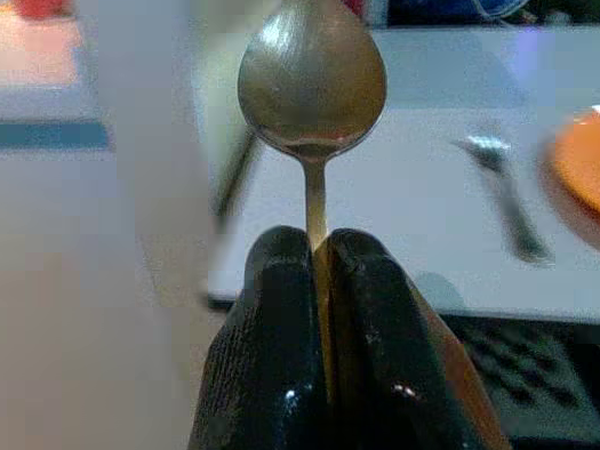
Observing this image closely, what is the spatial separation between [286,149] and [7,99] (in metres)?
0.38

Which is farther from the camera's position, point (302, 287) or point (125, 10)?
point (125, 10)

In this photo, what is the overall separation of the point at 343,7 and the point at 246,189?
0.851 ft

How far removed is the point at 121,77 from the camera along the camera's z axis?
0.37 m

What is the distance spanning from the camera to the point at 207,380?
0.06 metres

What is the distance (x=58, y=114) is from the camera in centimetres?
38.9

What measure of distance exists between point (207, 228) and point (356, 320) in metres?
0.40

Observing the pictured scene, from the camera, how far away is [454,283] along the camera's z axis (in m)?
0.28

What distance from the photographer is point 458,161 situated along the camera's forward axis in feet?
1.31

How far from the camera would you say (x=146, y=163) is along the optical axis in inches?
16.43

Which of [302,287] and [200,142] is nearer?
[302,287]

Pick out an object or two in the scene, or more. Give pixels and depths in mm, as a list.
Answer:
- fork (504, 175): 378 mm
- metal spoon (312, 73): 118 mm

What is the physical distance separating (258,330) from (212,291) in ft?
0.75

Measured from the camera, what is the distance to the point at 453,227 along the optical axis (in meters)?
0.33

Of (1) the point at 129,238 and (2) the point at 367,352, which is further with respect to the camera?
(1) the point at 129,238

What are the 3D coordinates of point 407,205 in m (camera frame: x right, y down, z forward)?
(0.081, -0.015, 0.352)

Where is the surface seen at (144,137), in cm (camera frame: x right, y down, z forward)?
(-13.6, -7.6, 39.9)

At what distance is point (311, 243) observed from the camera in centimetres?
10.4
